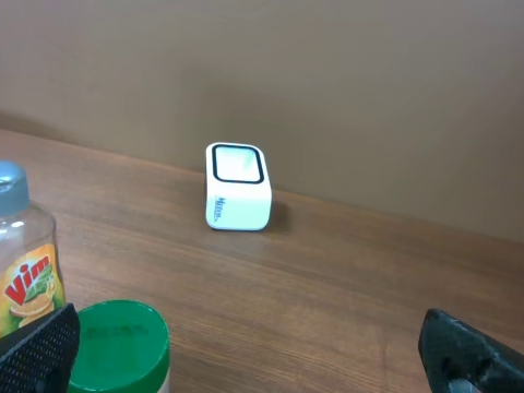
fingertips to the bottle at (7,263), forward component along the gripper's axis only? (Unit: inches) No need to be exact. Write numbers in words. Four inches.
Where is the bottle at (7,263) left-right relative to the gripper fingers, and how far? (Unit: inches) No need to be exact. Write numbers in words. Six inches to the left.
